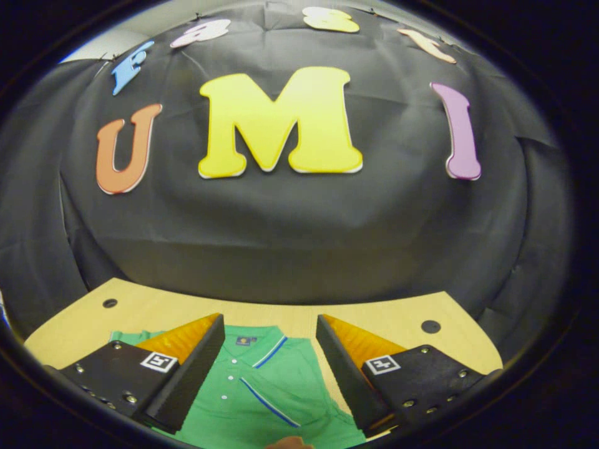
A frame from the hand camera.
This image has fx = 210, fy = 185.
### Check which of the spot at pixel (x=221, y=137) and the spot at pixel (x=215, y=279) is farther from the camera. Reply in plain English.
That's the spot at pixel (x=215, y=279).

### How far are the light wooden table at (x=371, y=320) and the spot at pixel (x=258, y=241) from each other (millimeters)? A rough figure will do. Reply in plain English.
I get 325 millimetres.

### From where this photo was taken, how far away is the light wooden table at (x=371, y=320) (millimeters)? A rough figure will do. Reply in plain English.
381 millimetres or so.

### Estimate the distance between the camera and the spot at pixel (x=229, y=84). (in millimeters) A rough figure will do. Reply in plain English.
Maybe 354 millimetres.

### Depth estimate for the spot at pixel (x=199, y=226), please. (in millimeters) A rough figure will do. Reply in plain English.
Depth: 408 millimetres.

